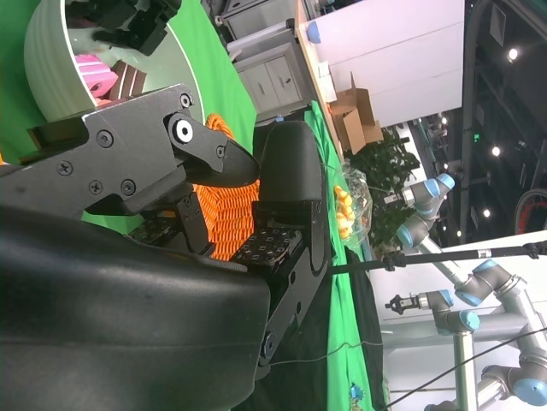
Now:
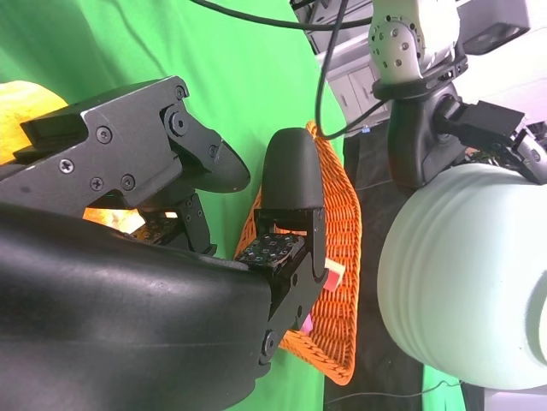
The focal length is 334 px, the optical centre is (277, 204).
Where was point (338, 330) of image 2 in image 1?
hidden
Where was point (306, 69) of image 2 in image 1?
[213, 59]
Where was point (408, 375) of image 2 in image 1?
[315, 342]
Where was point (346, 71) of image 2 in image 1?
[262, 60]
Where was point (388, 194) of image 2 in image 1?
hidden
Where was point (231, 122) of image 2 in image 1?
hidden
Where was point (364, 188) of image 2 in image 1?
hidden
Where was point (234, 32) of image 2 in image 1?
hidden
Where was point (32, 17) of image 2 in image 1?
out of view
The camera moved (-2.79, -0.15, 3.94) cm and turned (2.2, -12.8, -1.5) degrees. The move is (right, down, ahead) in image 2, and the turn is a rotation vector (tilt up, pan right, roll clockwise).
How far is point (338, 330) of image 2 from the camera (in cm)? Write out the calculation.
Same point in image 1: hidden, so can't triangulate
Estimated depth ≈ 41.8 cm
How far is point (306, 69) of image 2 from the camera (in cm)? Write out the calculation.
Same point in image 1: (213, 59)
Lens distortion: small
Without the rotation = (213, 59) rotated by (-2.2, 12.8, 1.5) degrees = (292, 76)
Parallax in x = 292 − 306 = -14 px
Pixels from centre = 292 − 277 = 15 px
Depth = (focal length × move right − pixels from centre × move ahead) / parallax = (334 × (-2.79) − 15 × 3.94) / (-14) = (-931.86 − 59.1) / (-14) = -990.96 / (-14) = 70.8 cm
